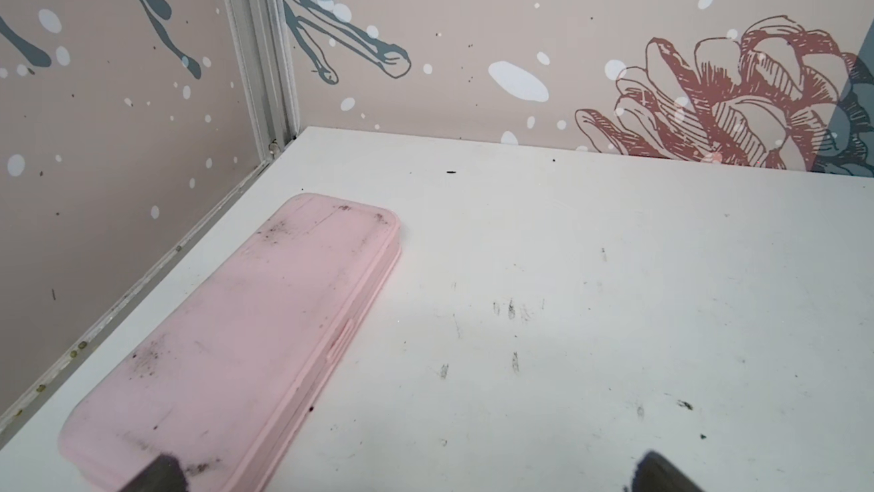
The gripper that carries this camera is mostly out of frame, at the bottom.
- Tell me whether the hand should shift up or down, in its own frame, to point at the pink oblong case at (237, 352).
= down
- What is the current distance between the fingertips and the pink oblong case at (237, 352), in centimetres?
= 15.4
